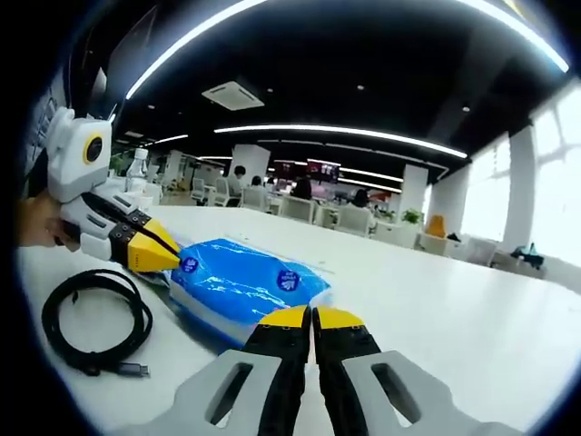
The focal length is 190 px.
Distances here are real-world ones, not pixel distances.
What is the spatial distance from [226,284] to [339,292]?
0.652ft

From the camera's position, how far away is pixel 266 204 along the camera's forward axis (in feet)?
10.470

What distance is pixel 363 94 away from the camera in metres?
2.827

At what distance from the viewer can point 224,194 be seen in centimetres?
333.3

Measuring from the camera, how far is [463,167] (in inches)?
145.29

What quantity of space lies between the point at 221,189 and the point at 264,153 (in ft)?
6.611

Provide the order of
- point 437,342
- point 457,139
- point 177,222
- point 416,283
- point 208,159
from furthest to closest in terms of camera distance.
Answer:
point 208,159 > point 457,139 > point 177,222 > point 416,283 > point 437,342

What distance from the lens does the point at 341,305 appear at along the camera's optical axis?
0.247 metres

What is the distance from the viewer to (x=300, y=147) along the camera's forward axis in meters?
4.961

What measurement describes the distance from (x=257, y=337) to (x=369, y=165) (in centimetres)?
546.6

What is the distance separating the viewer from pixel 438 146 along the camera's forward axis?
3533 mm

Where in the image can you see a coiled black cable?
(96, 318)

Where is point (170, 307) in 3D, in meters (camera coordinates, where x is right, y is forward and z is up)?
(-0.143, 0.148, -0.089)

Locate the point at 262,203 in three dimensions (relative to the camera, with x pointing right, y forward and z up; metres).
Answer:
(-0.759, 3.149, 0.304)

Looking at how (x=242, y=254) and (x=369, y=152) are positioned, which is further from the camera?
(x=369, y=152)

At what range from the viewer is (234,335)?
0.372 ft

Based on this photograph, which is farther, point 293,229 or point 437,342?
point 293,229

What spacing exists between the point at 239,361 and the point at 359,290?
288 millimetres
